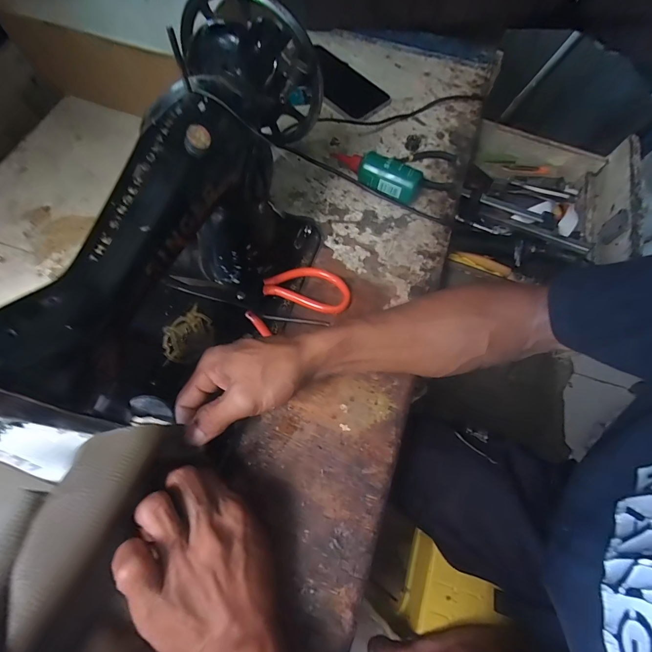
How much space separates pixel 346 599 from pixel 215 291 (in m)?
0.319

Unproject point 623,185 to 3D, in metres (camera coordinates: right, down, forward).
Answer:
(0.477, -0.225, 0.556)

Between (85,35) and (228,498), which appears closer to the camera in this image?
(228,498)

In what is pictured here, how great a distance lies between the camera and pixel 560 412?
1082 mm

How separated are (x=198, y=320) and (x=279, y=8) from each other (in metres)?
0.282

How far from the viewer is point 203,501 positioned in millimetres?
241

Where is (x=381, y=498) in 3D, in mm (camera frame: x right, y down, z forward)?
(51, 158, 317)

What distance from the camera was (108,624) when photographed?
0.703ft

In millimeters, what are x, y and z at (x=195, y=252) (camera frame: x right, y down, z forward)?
(-156, -87, 414)

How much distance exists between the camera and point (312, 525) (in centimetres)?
30.7

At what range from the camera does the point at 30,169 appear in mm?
448

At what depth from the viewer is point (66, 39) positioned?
0.415 metres

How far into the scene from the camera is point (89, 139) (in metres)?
0.462

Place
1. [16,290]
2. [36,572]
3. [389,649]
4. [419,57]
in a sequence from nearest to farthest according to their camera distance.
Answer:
[36,572] → [16,290] → [389,649] → [419,57]

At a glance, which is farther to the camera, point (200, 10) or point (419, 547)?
point (419, 547)

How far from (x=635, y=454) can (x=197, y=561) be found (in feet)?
1.023

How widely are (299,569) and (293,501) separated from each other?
52 millimetres

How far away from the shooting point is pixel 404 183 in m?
0.428

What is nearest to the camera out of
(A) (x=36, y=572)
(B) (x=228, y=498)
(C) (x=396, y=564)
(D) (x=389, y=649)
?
(A) (x=36, y=572)

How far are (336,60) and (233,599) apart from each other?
684 mm

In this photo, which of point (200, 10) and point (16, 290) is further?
point (16, 290)

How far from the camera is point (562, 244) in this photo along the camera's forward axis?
1.692 feet

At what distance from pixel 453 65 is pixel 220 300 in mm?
529
